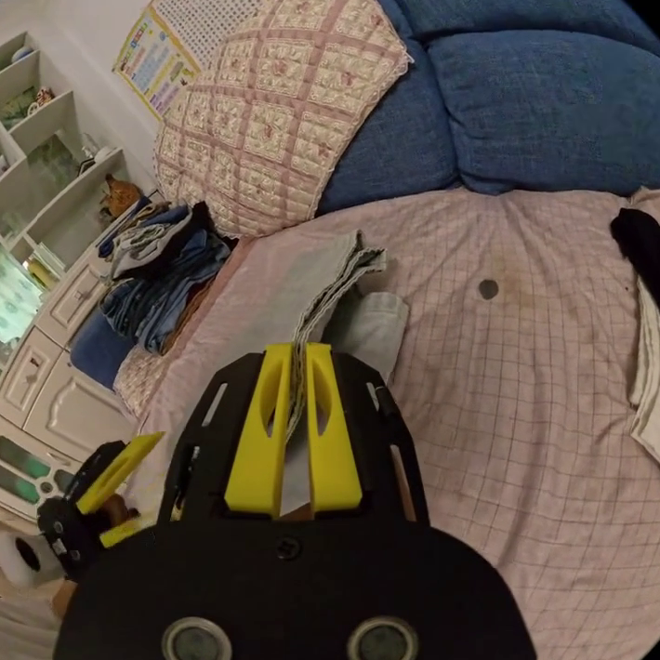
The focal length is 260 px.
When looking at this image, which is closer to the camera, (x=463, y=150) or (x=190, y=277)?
(x=463, y=150)

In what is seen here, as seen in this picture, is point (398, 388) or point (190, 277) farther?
point (190, 277)

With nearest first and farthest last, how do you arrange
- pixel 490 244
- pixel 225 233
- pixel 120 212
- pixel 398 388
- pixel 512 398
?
pixel 512 398
pixel 398 388
pixel 490 244
pixel 225 233
pixel 120 212

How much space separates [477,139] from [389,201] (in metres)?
0.27

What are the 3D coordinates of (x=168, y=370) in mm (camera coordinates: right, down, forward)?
(-481, 115, 686)

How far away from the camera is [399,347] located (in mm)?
361

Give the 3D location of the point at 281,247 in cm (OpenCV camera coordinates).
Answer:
(-14.6, -25.3, 77.5)

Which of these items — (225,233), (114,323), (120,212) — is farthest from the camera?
(120,212)

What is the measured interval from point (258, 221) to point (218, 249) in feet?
0.66

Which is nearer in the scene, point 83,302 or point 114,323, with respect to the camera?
point 114,323

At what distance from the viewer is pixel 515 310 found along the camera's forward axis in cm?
32.1

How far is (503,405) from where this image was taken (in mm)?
258

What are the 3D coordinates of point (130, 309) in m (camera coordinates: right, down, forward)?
(-0.703, -0.087, 0.765)

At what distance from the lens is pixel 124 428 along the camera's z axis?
1.40m

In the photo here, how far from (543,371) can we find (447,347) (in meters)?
0.13

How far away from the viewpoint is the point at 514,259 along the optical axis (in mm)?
370

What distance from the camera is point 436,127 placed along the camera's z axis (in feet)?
1.58

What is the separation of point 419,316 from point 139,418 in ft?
2.63

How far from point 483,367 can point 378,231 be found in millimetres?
399

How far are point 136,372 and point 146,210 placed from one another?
0.64m

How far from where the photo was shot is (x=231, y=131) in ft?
2.17

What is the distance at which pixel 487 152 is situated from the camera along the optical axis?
17.01 inches

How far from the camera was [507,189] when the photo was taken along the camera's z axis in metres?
0.47
